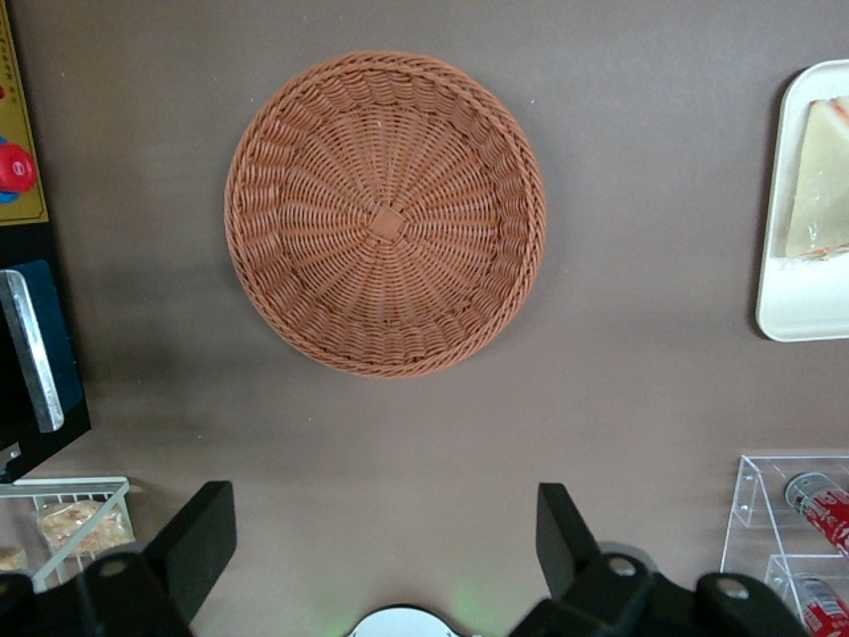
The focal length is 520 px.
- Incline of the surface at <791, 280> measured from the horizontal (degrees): 1°
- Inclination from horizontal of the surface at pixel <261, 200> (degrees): 59°
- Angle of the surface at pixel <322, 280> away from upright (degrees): 88°
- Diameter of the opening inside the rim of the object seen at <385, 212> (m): 0.275m
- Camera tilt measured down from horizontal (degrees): 73°
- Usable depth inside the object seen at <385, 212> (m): 0.044m
